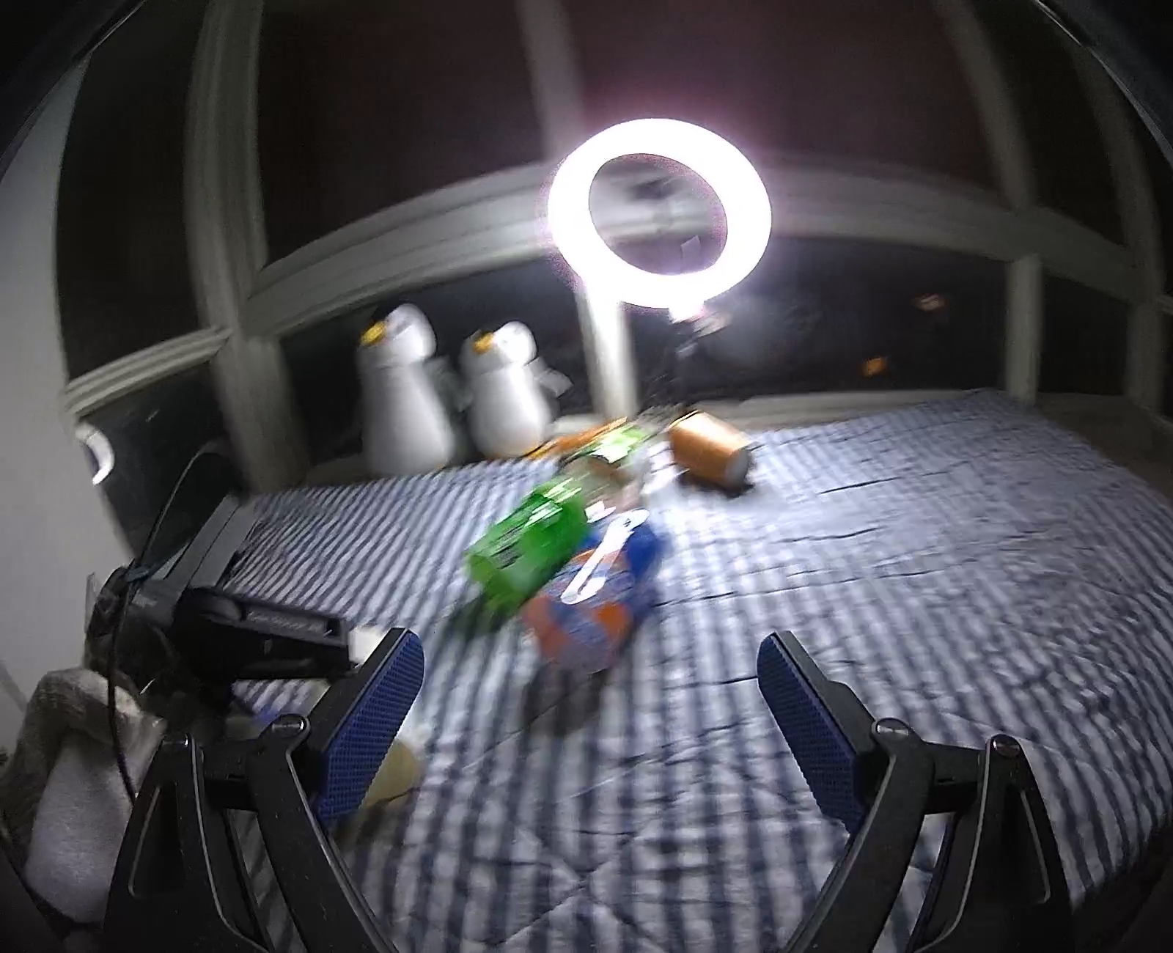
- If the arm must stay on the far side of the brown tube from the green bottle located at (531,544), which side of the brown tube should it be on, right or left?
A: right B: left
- A
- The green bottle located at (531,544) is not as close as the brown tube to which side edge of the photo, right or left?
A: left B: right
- B
